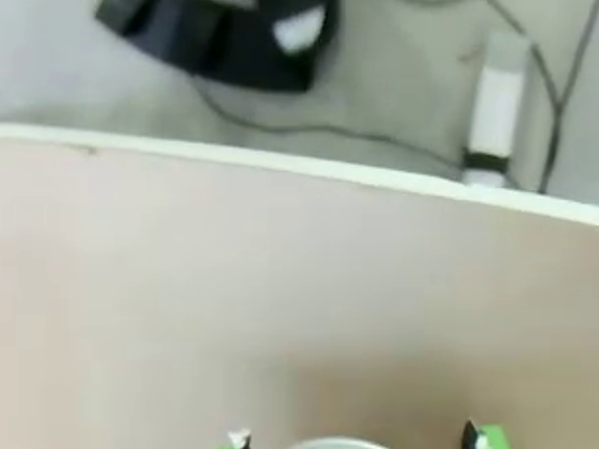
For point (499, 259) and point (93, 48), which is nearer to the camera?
point (499, 259)

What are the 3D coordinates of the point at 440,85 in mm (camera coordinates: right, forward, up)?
(201, 1011, 204)

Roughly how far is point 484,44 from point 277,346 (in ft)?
2.962

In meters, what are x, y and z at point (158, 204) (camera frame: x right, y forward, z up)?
(-0.032, 0.163, 0.005)

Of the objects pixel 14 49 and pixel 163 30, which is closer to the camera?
pixel 163 30

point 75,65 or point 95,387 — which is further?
point 75,65

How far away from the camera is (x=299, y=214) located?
15.4 centimetres

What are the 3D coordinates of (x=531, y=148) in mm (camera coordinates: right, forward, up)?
(331, 994, 115)

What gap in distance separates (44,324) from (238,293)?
0.059m

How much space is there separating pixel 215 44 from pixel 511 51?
16.98 inches

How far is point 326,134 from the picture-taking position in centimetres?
107.7

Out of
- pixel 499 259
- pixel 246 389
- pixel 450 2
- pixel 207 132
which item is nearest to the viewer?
pixel 499 259

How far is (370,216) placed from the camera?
150 millimetres

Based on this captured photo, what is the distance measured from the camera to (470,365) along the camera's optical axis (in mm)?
152

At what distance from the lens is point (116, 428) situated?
0.613ft

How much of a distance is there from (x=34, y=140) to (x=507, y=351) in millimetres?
122

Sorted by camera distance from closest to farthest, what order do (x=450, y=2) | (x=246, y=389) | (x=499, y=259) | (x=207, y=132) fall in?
(x=499, y=259), (x=246, y=389), (x=450, y=2), (x=207, y=132)

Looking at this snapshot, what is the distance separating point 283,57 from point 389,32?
15.7 centimetres

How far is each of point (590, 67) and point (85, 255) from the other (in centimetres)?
92.6

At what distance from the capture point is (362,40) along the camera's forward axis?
1025mm

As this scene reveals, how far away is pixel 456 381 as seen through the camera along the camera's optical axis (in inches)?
6.08

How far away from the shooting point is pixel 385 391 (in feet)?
0.526

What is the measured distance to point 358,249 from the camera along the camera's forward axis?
6.01 inches
